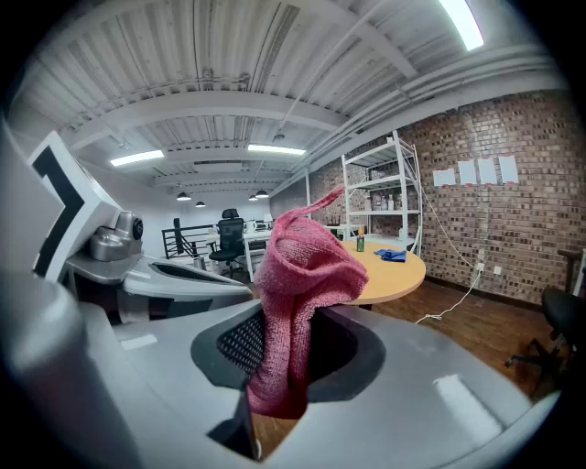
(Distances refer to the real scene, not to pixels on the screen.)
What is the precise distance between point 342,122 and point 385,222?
208.4cm

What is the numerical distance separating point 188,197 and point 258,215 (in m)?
2.805

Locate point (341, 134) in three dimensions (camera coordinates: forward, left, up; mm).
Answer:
(2360, -997, 1965)

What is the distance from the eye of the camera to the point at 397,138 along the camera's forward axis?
47.61 inches

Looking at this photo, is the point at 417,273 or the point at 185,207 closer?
the point at 417,273

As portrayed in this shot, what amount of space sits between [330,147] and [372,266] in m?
3.511

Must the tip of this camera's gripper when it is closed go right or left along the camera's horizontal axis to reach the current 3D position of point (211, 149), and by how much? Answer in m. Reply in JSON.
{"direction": "left", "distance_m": 2.094}

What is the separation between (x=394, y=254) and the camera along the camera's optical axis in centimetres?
69.8

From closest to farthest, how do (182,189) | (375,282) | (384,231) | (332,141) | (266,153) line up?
(375,282) < (384,231) < (332,141) < (266,153) < (182,189)

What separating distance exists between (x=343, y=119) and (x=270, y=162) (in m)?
2.814

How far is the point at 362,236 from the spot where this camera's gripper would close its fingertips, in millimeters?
960

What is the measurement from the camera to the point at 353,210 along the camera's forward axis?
2.858 m

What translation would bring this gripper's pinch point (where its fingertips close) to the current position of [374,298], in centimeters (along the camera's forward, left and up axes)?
(28.6, -28.4, -16.9)

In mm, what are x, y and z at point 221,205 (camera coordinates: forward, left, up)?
(5070, 2790, 1024)

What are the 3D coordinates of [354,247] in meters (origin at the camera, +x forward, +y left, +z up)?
(1.067, -0.517, -0.134)

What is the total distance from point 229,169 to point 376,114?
4.045 m

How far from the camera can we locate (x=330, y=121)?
2.089 metres

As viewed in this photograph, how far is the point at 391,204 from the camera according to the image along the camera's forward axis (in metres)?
1.552

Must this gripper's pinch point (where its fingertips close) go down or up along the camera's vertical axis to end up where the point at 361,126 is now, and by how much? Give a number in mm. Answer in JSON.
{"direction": "up", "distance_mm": 1970}

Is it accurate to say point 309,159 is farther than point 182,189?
No

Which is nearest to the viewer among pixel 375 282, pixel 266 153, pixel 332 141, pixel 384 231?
pixel 375 282

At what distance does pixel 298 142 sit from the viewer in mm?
3378

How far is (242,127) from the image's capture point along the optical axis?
8.112 ft

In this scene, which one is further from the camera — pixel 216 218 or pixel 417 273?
pixel 216 218

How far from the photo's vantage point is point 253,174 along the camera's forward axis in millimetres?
5000

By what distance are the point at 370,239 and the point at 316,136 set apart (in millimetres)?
2811

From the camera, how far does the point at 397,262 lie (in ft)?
2.158
